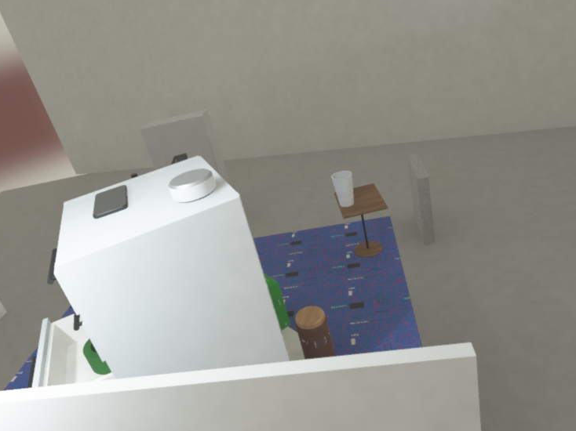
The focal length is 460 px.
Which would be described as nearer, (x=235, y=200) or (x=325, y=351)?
(x=235, y=200)

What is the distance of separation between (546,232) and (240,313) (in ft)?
7.500

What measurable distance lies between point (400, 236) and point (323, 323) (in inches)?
73.56

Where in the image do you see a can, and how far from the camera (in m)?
(192, 186), 0.815 m

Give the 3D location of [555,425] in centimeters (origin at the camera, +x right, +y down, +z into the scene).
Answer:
(91.6, 72.3, 157.6)

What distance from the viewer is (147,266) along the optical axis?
775 millimetres

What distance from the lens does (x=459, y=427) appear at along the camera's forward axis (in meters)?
0.524

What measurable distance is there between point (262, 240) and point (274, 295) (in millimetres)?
587

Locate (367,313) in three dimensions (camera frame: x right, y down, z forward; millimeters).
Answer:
(229, 283, 1314)

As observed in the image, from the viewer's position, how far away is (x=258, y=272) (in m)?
0.865

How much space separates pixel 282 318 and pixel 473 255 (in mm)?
1602

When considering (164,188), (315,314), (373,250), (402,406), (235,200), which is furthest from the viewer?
(373,250)

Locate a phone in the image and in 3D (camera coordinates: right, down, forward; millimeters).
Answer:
[111,201], at (-357, -28, 913)

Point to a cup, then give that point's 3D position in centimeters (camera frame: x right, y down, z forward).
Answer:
[344, 187], at (17.8, -8.9, 145.8)

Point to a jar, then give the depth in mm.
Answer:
(314,333), 1114 mm

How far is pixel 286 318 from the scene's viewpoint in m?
1.331

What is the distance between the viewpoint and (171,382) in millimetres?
539

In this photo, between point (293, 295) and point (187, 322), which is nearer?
point (187, 322)

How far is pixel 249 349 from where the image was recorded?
916mm

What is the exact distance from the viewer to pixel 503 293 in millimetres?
2214

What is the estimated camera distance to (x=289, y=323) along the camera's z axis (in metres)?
1.341
